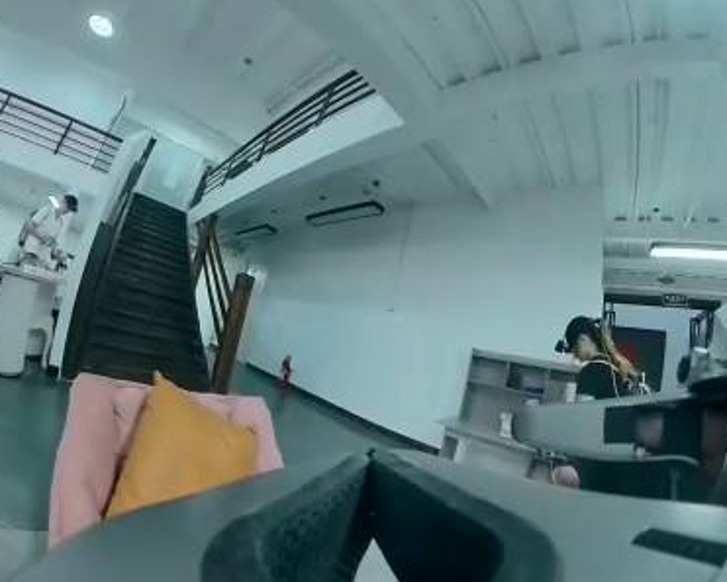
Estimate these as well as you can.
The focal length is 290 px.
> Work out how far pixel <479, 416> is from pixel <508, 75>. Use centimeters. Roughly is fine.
249
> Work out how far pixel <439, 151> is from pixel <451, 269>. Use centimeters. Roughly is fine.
112
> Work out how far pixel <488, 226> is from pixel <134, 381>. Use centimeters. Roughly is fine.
364
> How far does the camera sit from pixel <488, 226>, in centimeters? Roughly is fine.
273
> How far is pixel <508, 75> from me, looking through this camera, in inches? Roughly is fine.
59
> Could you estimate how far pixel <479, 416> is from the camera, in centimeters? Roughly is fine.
224
